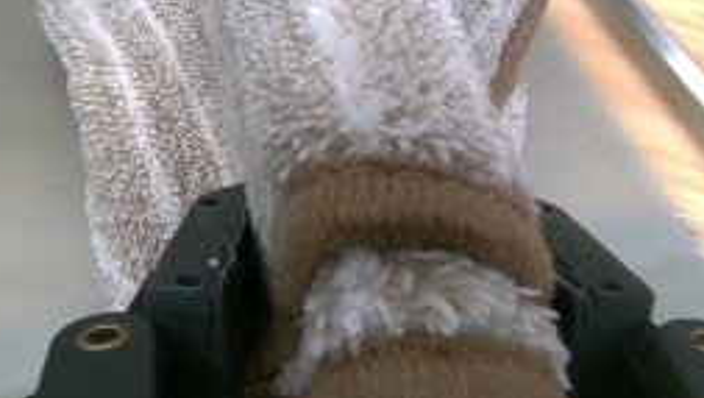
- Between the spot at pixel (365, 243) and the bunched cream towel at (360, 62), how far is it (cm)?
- 2.8 cm
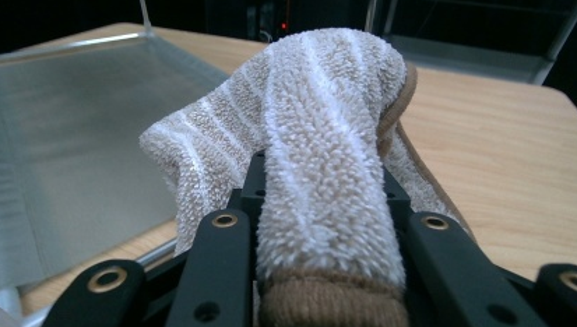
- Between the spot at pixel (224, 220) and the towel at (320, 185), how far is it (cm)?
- 2.6 cm
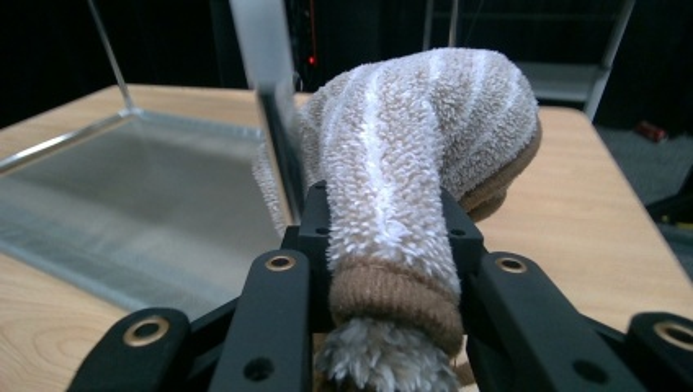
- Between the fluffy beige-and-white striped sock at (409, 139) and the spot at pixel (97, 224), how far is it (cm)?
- 33.5 cm
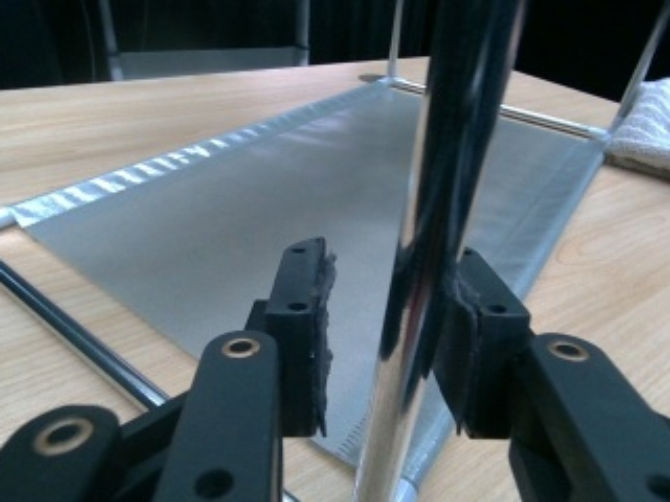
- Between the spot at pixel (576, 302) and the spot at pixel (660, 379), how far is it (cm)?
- 5.4 cm
